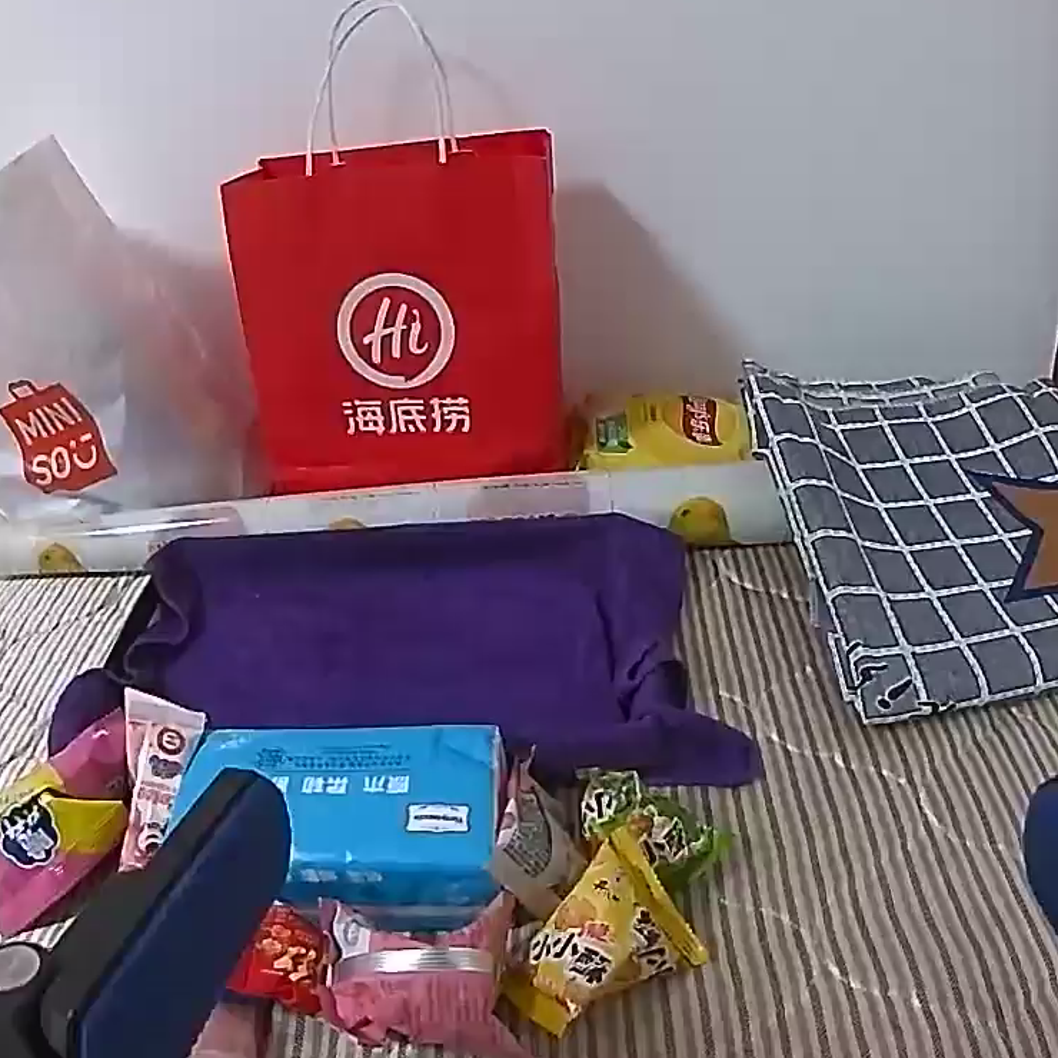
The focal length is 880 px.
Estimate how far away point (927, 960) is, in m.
0.351
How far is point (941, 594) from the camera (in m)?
0.531
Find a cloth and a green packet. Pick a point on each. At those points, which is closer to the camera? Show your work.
Cloth: at (541, 628), depth ≈ 54.5 cm
Green packet: at (684, 847), depth ≈ 38.3 cm
Compare the depths: 38.3 < 54.5
Closer to the camera: green packet
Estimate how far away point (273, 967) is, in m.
0.301
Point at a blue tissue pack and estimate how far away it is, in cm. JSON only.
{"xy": [389, 808], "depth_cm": 35.3}
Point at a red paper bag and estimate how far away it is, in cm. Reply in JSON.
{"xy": [398, 285], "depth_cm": 56.1}
